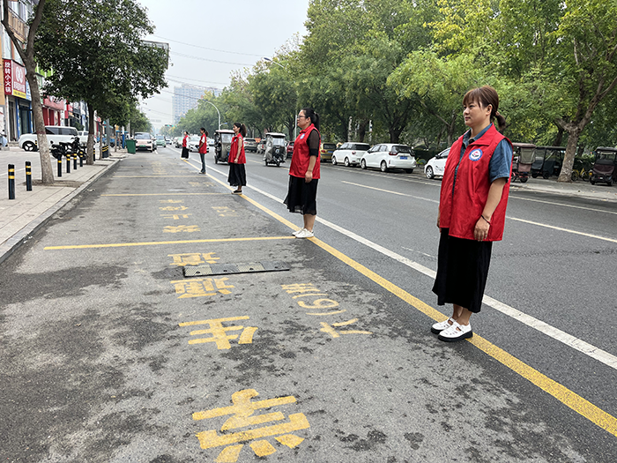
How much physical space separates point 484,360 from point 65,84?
20.3m

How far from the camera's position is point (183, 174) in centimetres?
1905

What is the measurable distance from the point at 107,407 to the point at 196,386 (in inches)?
19.1

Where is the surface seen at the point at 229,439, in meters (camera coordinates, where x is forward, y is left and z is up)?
(2.46, 0.38, -1.00)

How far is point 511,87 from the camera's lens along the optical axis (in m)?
22.7

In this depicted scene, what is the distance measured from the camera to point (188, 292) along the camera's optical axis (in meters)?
4.68

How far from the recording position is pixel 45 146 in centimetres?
1276

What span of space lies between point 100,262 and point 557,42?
2397 centimetres

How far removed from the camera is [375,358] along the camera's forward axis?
338 centimetres

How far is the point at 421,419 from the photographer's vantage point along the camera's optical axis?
2676 mm

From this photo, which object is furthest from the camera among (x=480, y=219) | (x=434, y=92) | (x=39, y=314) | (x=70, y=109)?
(x=70, y=109)

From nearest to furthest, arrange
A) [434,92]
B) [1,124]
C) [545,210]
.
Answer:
[545,210] < [434,92] < [1,124]

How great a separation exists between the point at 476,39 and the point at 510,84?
15.5 feet

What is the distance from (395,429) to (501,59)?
25576 mm

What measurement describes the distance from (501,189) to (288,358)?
1781 mm

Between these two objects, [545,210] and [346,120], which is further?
[346,120]

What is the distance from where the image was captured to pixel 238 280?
5.07 metres

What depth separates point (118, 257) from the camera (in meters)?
5.95

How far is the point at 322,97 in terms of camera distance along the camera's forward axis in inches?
1444

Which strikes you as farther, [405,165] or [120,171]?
[405,165]

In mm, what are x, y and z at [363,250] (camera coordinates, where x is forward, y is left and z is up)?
(6535, -704, -248)

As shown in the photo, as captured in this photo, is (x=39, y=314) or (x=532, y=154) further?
(x=532, y=154)

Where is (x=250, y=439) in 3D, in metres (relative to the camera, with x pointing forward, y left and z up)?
(2.46, 0.28, -1.00)
